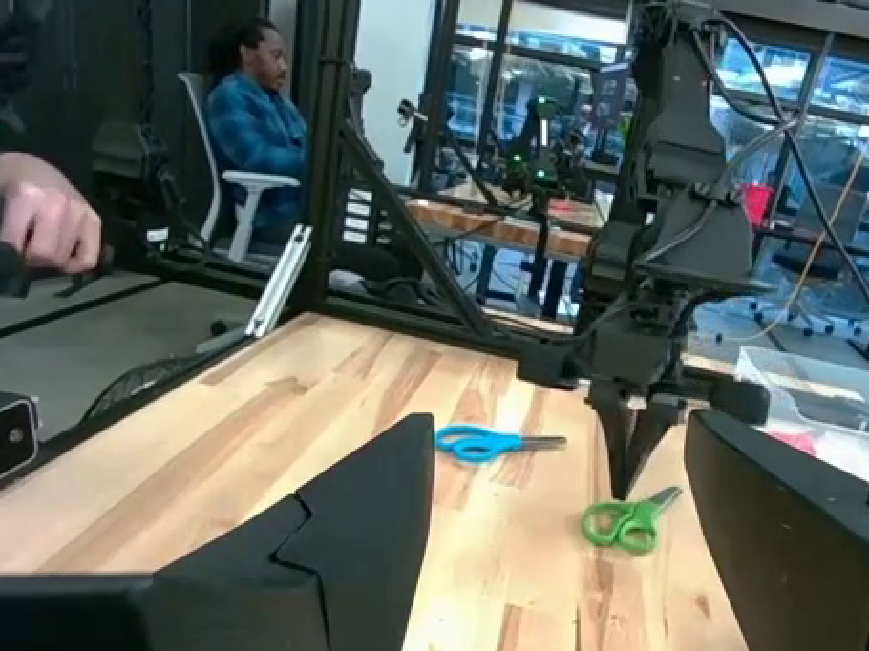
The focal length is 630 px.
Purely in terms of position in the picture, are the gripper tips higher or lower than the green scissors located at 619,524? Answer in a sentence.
In the picture, the gripper tips appear higher than the green scissors located at 619,524.

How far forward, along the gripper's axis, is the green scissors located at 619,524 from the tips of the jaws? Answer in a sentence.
Projected onto the approach axis, the distance from the fingertips to the green scissors located at 619,524 comes to 29.3 cm.

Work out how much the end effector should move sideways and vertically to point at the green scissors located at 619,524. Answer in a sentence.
Depth aside, aligning with the green scissors located at 619,524 needs a move of 6.5 cm right and 23.9 cm down.

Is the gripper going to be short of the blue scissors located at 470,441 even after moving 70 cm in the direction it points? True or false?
false

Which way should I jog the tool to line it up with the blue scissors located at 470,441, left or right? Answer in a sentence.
To grasp the blue scissors located at 470,441, the jaws have to slide left.

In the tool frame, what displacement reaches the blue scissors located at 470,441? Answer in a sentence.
Measured from the fingertips in the tool frame, the blue scissors located at 470,441 lie 5.2 cm left, 21.8 cm down and 37.9 cm forward.

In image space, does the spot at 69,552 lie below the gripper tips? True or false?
True.

